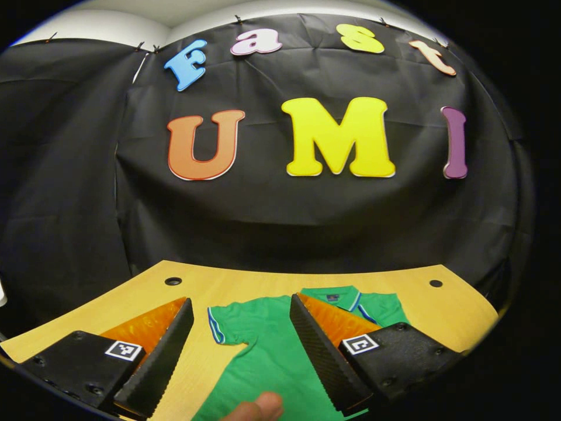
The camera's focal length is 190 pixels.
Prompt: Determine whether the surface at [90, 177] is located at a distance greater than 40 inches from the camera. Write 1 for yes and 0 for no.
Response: 0

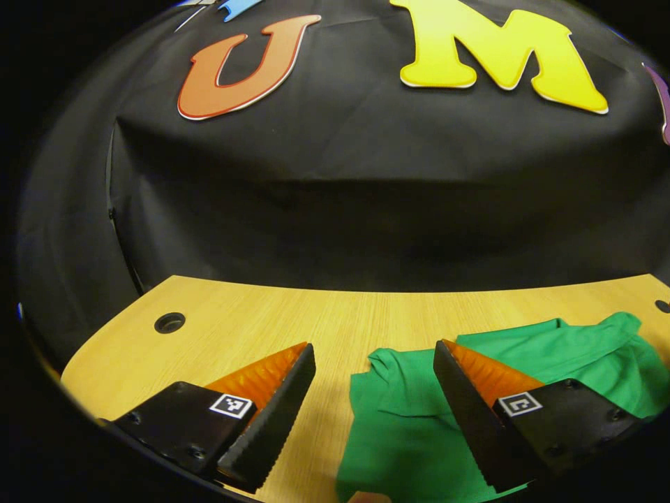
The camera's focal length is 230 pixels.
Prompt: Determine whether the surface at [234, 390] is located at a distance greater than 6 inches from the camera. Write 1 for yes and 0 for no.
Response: 0

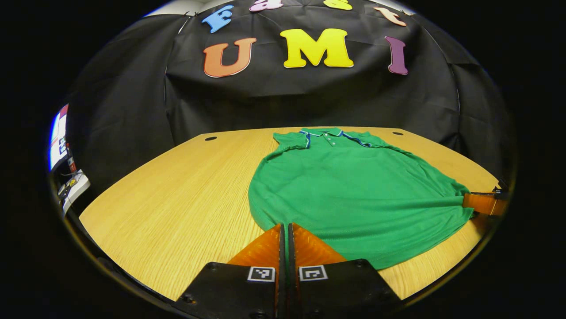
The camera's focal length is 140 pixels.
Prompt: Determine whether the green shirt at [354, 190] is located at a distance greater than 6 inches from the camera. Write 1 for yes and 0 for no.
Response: 1

